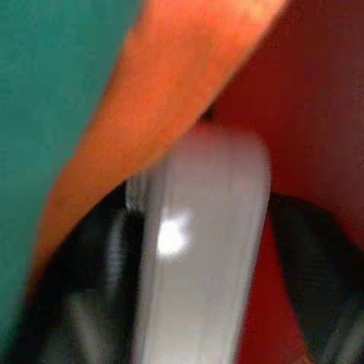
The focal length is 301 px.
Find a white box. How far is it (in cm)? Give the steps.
Location: (198, 250)
Edges: (143, 245), (258, 245)
Size in the image = 258 - 143 = 115 px
True size ~ 2.6 cm
Distance from the camera = focal length * true size / size in the image = 301 * 2.6 / 115 = 6.8 cm
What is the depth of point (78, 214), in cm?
6.1
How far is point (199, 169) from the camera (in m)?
0.064
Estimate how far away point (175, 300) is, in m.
0.069
